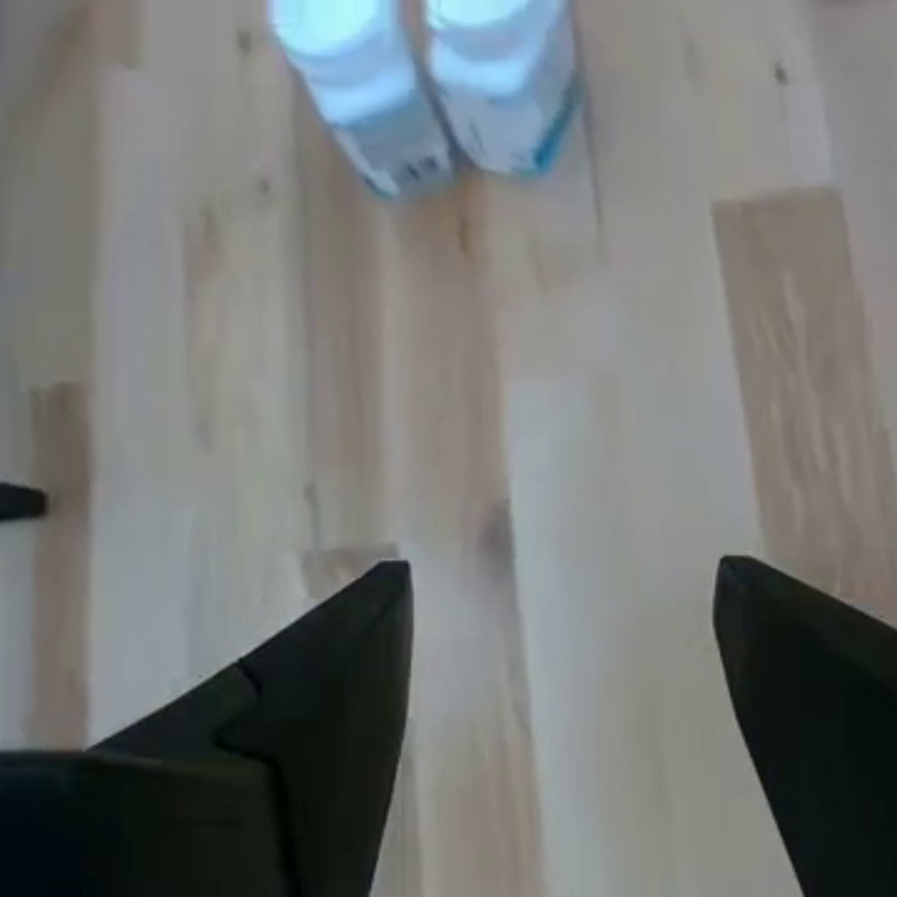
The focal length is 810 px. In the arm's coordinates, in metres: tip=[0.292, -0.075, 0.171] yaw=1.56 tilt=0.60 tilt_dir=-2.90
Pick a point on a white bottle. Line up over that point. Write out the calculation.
White bottle: pixel (340, 36)
Spot straight below the gripper: (608, 628)
Offset right in the image ≈ -0.074 m
Offset up in the image ≈ 0.181 m
Image right, in the arm's axes = (cos(yaw), sin(yaw)) = (cos(1.56), sin(1.56)) = (0.011, 1.000)
Image up, in the arm's axes = (-sin(yaw), cos(yaw)) = (-1.000, 0.011)
Move = offset right × image right + offset up × image up = -0.074 × (0.011, 1.000) + 0.181 × (-1.000, 0.011) = (-0.182, -0.072) m
Goal = tip + move = (0.292, -0.075) + (-0.182, -0.072) = (0.110, -0.147) m
Distance to move = √((-0.182)² + (-0.072)²) = 0.196 m
Lined up already (within 0.02 m)? 0.196 ≥ 0.02, so no
